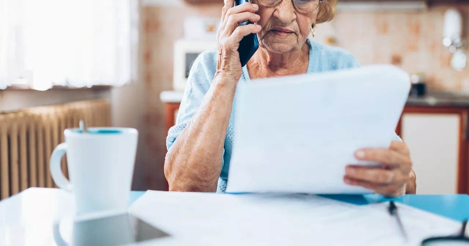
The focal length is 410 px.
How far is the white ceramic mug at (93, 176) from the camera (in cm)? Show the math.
Opposite edges: (92, 127), (92, 212)
True size ≈ 11.9 cm
Size in the image = 212 - 127 = 85 px
Depth = focal length × true size / size in the image = 410 × 11.9 / 85 = 57.4 cm
